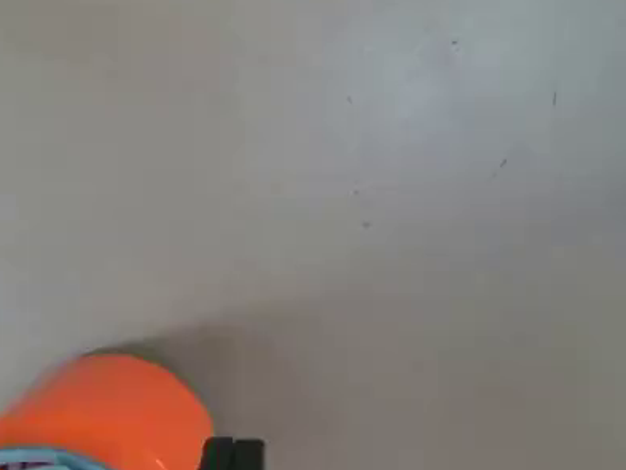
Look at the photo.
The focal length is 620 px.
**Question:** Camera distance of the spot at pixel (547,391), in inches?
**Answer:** 22.0 inches

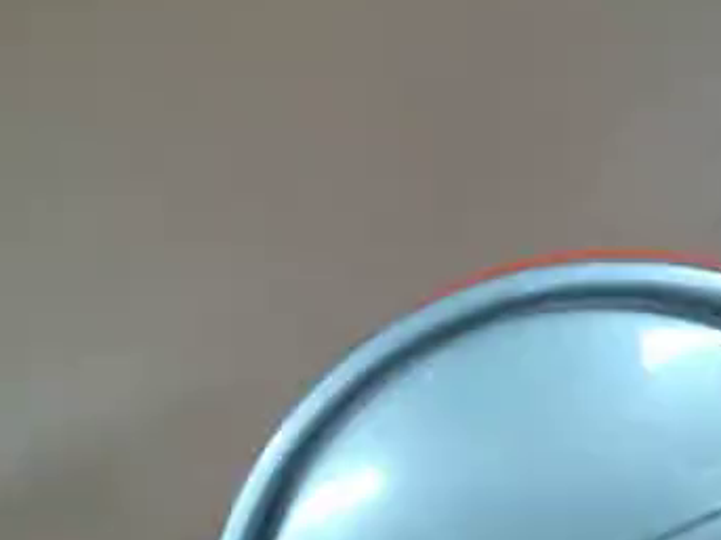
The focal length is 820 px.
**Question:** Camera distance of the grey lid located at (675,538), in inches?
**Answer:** 5.7 inches

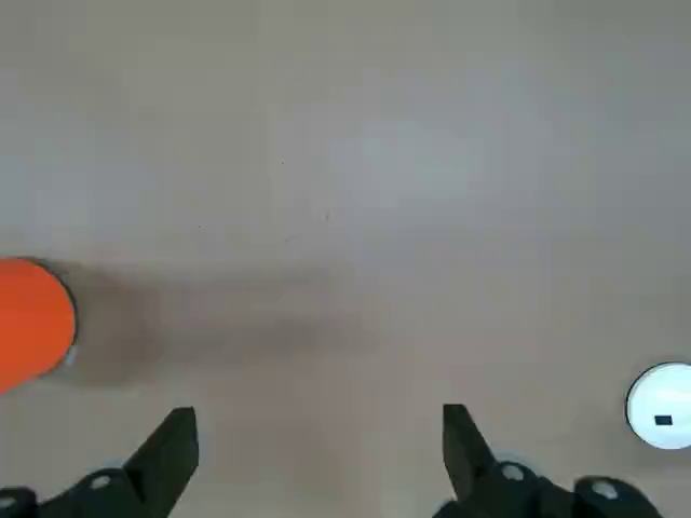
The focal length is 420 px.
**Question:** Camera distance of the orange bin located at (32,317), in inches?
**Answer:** 21.3 inches

